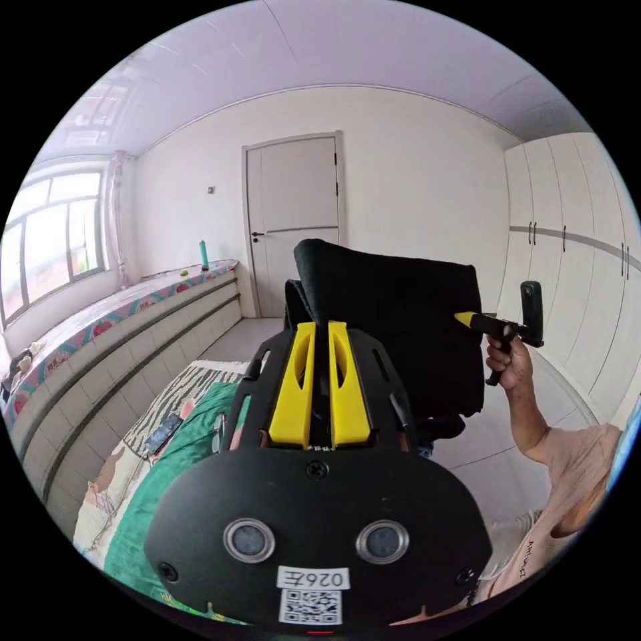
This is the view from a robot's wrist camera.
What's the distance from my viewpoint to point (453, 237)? About 1.74 m
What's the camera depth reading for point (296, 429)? About 0.06 m
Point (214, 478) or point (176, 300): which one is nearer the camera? Point (214, 478)
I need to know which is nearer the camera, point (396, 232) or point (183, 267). Point (396, 232)
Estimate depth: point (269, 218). About 1.86 m
